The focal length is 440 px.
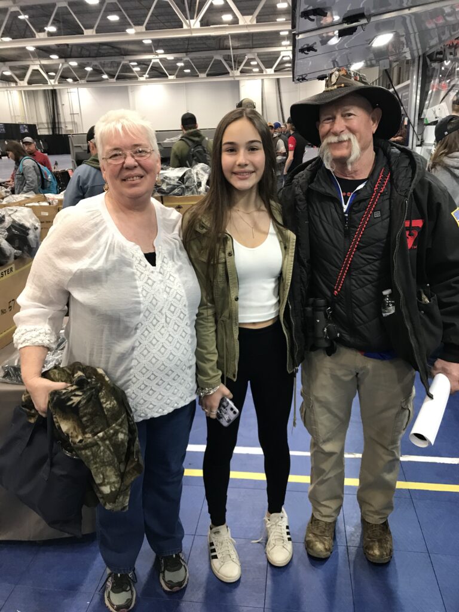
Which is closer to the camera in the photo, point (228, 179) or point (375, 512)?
point (228, 179)

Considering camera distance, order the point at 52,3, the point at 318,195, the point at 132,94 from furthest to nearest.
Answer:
the point at 132,94, the point at 52,3, the point at 318,195

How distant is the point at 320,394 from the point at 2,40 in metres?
12.9

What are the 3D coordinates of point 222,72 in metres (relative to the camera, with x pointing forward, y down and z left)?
(18.78, -9.90, 0.29)

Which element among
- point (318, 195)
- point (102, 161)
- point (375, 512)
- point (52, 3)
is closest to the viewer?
point (102, 161)

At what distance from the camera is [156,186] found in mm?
4973

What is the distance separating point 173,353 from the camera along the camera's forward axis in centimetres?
145

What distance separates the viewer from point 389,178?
62.6 inches

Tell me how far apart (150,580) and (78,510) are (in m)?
0.65

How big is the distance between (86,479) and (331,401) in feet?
3.23

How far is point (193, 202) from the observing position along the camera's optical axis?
4.93 m

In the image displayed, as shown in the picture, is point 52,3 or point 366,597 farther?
point 52,3

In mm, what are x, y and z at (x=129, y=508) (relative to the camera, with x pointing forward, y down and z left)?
(1587, 727, 359)

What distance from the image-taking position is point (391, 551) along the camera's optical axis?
6.33 feet

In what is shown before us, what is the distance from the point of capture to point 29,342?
1372mm

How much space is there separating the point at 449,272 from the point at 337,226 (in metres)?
0.43

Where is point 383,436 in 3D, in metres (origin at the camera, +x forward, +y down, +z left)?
(1.83, 0.54, -0.64)

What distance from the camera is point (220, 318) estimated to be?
161cm

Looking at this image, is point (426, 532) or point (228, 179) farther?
point (426, 532)

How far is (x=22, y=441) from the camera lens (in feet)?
4.93

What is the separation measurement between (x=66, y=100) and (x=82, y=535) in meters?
21.1

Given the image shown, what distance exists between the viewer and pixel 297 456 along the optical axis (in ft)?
8.67

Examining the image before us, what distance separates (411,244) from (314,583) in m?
1.43
